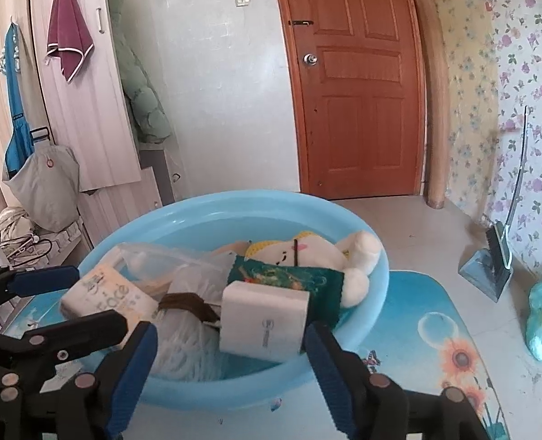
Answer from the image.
**Question:** How much more distant than point (157, 381) is the white charger at (265, 322)?
(1) 3.0 centimetres (2) 1.5 centimetres (3) 5.9 centimetres (4) 0.8 centimetres
**Answer:** 1

**Question:** Which is closer: the white plush toy at (303, 250), the green snack packet at (280, 277)?
(1) the white plush toy (2) the green snack packet
**Answer:** 2

**Question:** Say the depth of the white tissue pack at (104, 293).
(1) 22.5 centimetres (2) 34.5 centimetres (3) 52.7 centimetres (4) 14.7 centimetres
**Answer:** 4

**Question:** Does the light blue basin at (371, 304) appear deeper in the image than the picture-printed table mat at (439, 354)?
(1) Yes (2) No
**Answer:** 2

**Question:** please estimate depth for point (90, 304)
(1) 42.9 centimetres (2) 13.5 centimetres (3) 7.6 centimetres (4) 24.1 centimetres
**Answer:** 2

**Question:** how far is point (90, 304) from point (95, 44) in real life
(1) 140.1 centimetres (2) 90.2 centimetres (3) 58.1 centimetres (4) 217.5 centimetres
**Answer:** 2

**Question:** Estimate how far the white charger at (265, 322) lies from the white tissue pack at (104, 293) in the physical scene.
(1) 10.2 centimetres (2) 5.0 centimetres (3) 2.5 centimetres
**Answer:** 1

